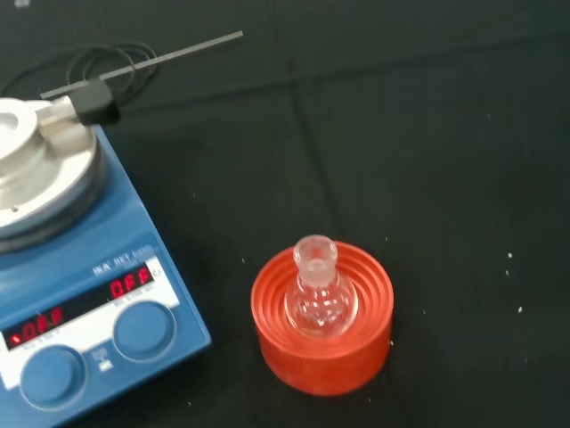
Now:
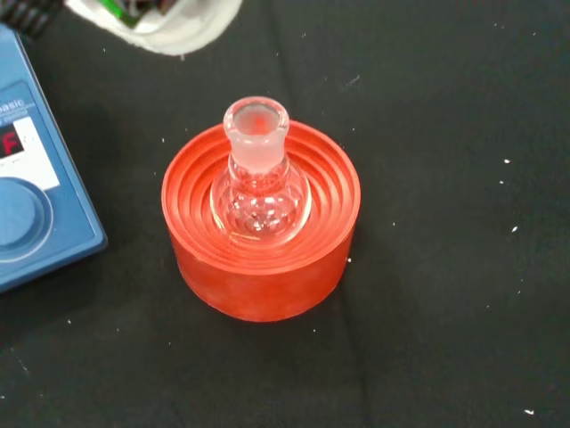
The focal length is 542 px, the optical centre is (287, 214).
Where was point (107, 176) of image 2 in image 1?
[205, 292]
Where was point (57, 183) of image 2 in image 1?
[178, 302]
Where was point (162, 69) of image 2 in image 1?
[237, 206]
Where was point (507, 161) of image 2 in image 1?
[509, 256]
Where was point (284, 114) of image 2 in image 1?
[333, 245]
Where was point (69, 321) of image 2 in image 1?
[189, 403]
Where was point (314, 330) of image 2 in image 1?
[369, 399]
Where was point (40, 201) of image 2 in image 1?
[167, 316]
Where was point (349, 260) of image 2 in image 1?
[391, 343]
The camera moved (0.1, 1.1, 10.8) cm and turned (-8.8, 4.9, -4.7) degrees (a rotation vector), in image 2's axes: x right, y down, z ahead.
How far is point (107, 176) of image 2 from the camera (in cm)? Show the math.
Same point in image 1: (205, 292)
Lens distortion: small
Without the rotation = (205, 292) rotated by (8.8, -4.9, 4.7) degrees = (155, 200)
Parallax in x = 155 - 107 = 48 px
Pixels from centre = 155 - 287 = -132 px
Depth = (focal length * move right - pixels from centre * move ahead) / parallax = (542 * 0.1 - (-132) * 10.8) / 48 = (54.2 - (-1425.6)) / 48 = 1479.8 / 48 = 30.8 cm
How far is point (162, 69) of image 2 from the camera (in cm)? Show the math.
Same point in image 1: (237, 206)
Lens distortion: small
Without the rotation = (237, 206) rotated by (8.8, -4.9, 4.7) degrees = (193, 115)
Parallax in y = 115 - 69 = 46 px
Pixels from centre = 115 - 214 = -99 px
Depth = (focal length * move down - pixels from centre * move ahead) / parallax = (542 * 1.1 - (-99) * 10.8) / 46 = (596.2 - (-1069.2)) / 46 = 1665.4 / 46 = 36.2 cm
